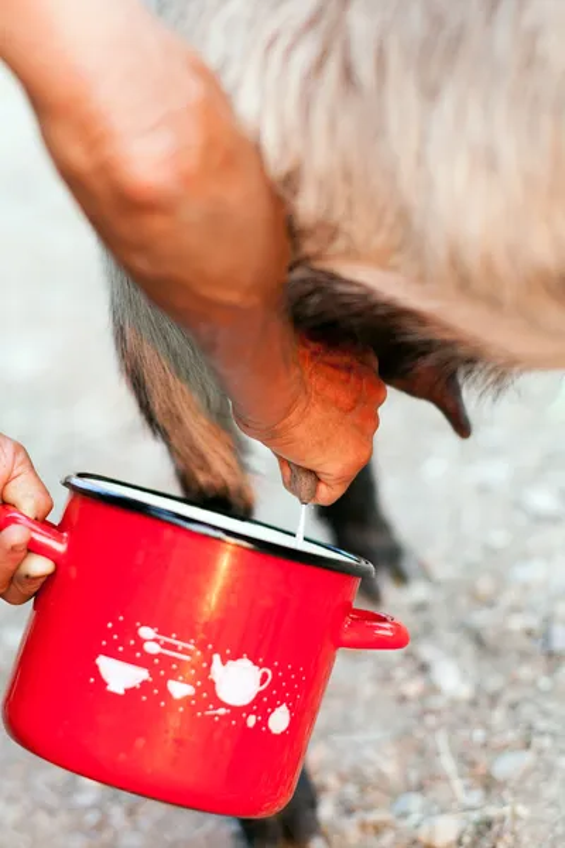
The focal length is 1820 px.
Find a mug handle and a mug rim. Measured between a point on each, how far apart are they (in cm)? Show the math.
Mug handle: pixel (373, 632), depth ~ 95.2 cm
Mug rim: pixel (209, 529), depth ~ 88.6 cm
Difference in the image plane ~ 10.1 cm
Depth difference = 95.2 - 88.6 = 6.6 cm
Straight-line distance = sqrt(difference in the image plane**2 + depth difference**2) = sqrt(10.1**2 + 6.6**2) = 12.1 cm
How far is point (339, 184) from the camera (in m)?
0.832
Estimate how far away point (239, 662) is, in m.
0.899
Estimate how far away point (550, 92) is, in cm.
77.6
